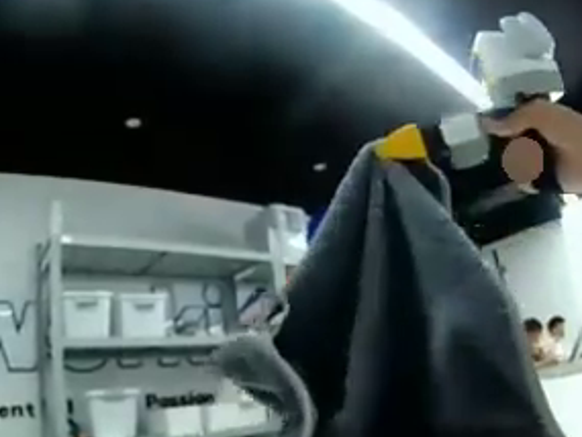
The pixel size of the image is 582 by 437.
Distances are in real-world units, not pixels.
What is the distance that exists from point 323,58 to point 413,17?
0.690 meters

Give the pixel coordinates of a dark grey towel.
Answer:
(405,409)

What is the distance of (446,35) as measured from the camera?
275.7 centimetres

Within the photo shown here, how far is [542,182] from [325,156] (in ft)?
10.942

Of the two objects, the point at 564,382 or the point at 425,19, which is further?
the point at 425,19

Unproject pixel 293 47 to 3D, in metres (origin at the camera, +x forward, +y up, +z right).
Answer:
(2.579, 1.071, 0.057)

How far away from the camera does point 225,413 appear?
2375mm

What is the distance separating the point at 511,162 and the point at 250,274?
3.112 m

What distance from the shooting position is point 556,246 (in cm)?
530.6

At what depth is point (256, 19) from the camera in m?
2.327

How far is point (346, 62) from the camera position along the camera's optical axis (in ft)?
9.116

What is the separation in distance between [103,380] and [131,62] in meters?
2.020

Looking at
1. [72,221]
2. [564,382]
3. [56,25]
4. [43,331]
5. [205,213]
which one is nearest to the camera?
[564,382]

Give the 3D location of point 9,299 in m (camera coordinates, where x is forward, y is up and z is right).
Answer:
(2.264, -0.439, -1.747)

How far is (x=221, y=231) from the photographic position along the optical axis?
364.0cm

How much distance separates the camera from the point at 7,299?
225.6 centimetres

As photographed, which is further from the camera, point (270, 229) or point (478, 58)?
point (270, 229)

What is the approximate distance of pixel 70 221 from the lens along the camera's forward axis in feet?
9.118
